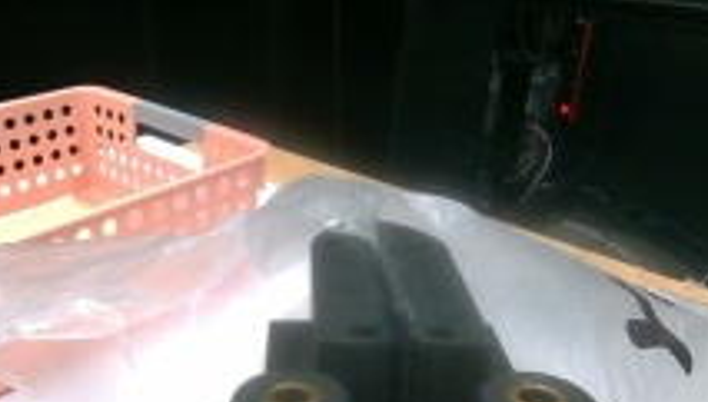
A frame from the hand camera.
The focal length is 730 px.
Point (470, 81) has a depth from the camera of 1671 mm.
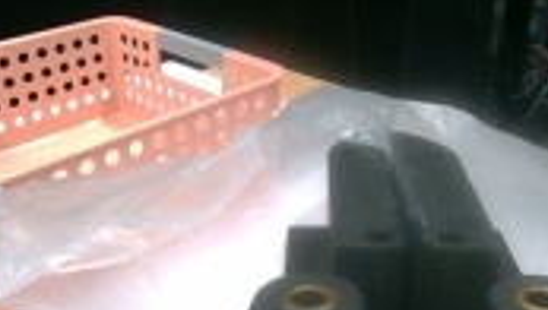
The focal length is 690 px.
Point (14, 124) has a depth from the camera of 545 mm.
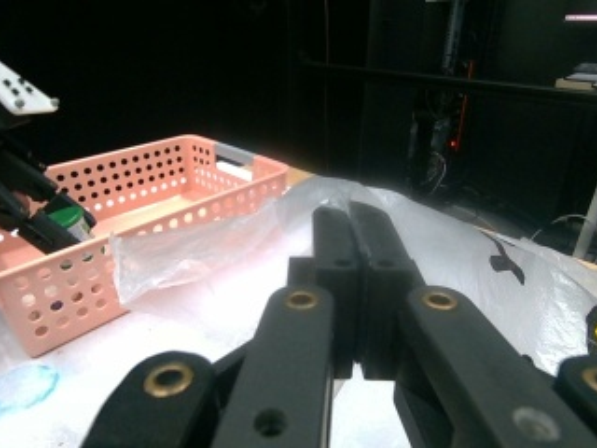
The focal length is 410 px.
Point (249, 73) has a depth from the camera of 1474 mm.
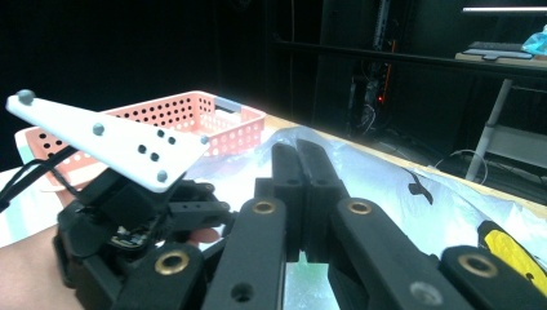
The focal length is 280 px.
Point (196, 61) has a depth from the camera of 1319 mm.
